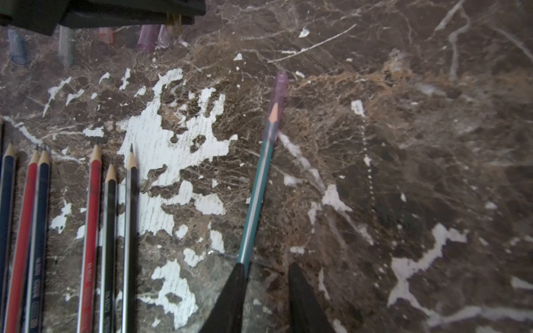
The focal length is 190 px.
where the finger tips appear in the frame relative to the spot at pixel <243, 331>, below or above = above
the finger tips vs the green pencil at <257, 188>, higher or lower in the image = lower
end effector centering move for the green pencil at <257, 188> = 0.2 inches to the left, then 1.0 inches up
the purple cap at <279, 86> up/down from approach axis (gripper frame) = 3.0 inches up
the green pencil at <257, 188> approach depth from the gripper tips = 1.4 inches
